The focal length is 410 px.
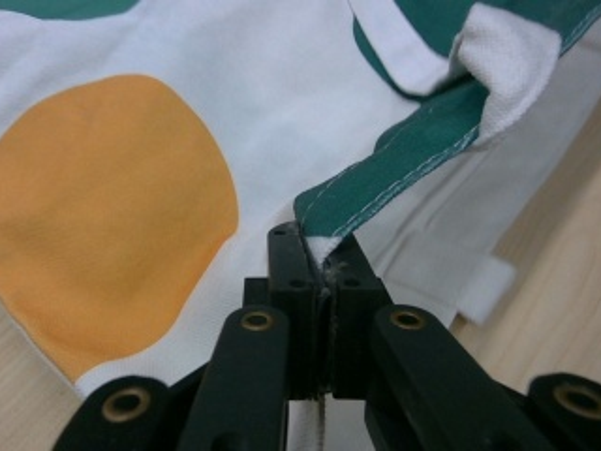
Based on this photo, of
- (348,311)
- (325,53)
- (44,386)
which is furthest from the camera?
(325,53)

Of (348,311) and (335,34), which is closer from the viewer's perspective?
(348,311)

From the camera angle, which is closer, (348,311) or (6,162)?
(348,311)

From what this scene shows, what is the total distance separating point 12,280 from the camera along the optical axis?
161 mm

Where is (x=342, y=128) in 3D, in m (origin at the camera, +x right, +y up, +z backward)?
(0.020, 0.046, -0.195)

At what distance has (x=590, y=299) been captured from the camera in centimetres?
16.8

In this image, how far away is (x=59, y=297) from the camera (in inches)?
6.31

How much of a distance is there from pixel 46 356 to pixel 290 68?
168 millimetres

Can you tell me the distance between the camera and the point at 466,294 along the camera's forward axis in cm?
17.0

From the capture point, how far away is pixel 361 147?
191 millimetres

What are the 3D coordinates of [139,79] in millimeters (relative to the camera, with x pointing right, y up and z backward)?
(-79, 71, -195)

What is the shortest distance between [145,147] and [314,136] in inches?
3.11

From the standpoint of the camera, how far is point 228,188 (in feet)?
0.604

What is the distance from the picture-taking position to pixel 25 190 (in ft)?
0.570

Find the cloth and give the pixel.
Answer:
[365,213]

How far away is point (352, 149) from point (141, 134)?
0.324ft

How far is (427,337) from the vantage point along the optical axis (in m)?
0.067

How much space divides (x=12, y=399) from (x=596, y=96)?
12.34 inches
